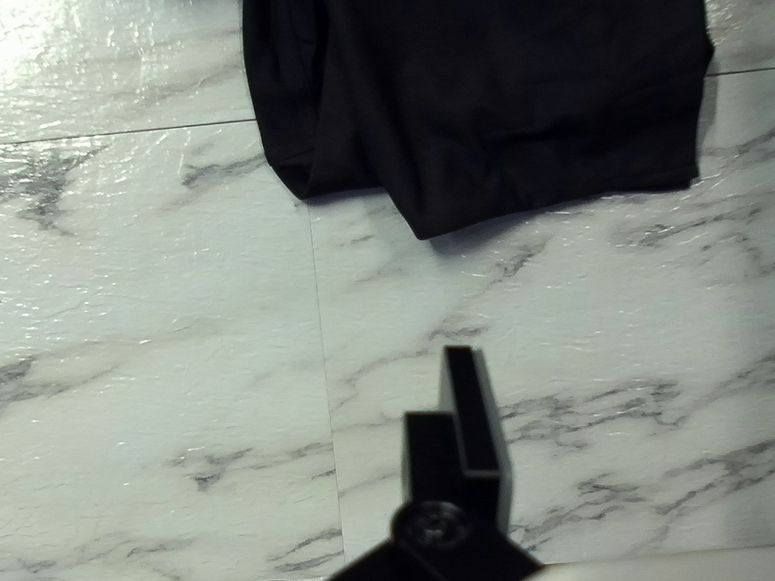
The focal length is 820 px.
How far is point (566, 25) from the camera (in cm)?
44.5
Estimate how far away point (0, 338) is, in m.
0.472
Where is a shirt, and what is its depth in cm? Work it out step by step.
Pixel: (511, 81)
Edge pixels: (249, 90), (703, 90)
Apparent size = 703 - 249 = 454 px
True size ≈ 24.8 cm
Distance from the camera = focal length · true size / apparent size = 820 · 24.8 / 454 = 44.8 cm
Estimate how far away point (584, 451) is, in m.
0.485
